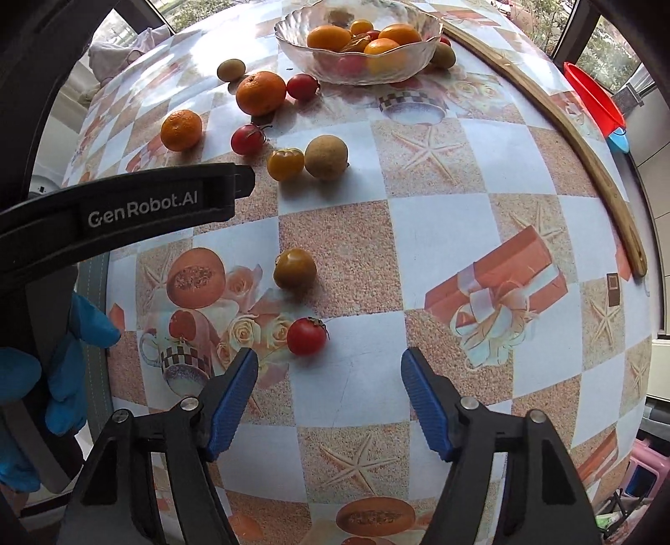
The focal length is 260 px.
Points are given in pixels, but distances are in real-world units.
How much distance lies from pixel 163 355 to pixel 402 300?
0.166 m

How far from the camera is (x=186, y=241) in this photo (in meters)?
0.160

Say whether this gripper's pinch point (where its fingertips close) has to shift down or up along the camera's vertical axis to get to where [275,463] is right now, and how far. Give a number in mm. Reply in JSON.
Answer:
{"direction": "down", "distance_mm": 76}

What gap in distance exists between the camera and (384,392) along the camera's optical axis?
12.8 cm

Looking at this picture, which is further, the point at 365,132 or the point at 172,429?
the point at 365,132

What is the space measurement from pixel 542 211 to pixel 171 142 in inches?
10.81

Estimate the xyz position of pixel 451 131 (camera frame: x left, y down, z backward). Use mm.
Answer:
(-83, -105, -137)

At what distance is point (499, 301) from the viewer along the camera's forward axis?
0.400ft

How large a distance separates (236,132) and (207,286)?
0.105 metres

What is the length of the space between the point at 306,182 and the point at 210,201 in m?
0.088

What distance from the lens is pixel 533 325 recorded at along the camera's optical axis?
0.116m

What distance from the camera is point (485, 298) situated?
0.405 feet

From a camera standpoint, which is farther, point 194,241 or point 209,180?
point 194,241

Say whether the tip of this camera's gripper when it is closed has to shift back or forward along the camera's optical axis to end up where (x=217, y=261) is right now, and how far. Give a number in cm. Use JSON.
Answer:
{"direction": "forward", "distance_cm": 2.4}

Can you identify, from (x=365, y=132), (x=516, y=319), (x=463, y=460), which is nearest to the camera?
(x=463, y=460)

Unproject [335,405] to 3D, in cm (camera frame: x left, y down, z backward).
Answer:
(-0.4, 6.5, -13.2)

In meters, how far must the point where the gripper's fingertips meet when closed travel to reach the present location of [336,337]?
0.011

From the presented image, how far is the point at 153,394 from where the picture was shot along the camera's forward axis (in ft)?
0.503

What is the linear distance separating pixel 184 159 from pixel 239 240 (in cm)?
10.2

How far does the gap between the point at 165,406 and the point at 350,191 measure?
199mm

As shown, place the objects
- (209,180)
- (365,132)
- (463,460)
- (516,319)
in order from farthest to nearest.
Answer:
(365,132) → (516,319) → (209,180) → (463,460)

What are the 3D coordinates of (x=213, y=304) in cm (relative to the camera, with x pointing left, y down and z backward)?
(7.3, 1.2, -15.1)

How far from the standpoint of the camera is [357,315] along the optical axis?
13.5cm

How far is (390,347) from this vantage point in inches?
5.12

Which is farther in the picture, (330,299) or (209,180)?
(330,299)

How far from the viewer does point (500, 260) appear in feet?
0.407

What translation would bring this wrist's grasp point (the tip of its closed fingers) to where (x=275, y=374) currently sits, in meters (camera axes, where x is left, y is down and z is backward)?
(0.032, 0.014, -0.010)
